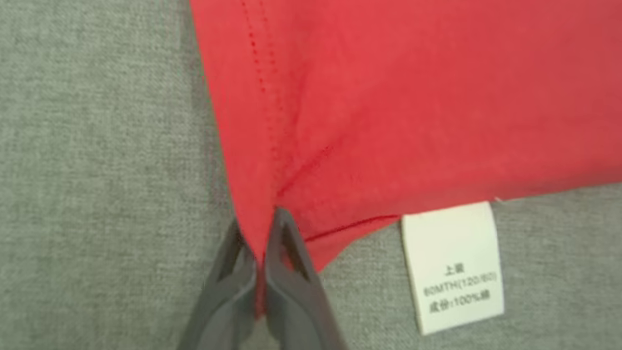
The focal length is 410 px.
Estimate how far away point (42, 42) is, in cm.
9.8
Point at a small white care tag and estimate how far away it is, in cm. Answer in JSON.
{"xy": [447, 236], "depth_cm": 10.6}
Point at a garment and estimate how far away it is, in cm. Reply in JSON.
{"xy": [485, 44], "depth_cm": 11.9}
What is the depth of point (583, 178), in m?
0.117
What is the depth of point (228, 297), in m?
0.073
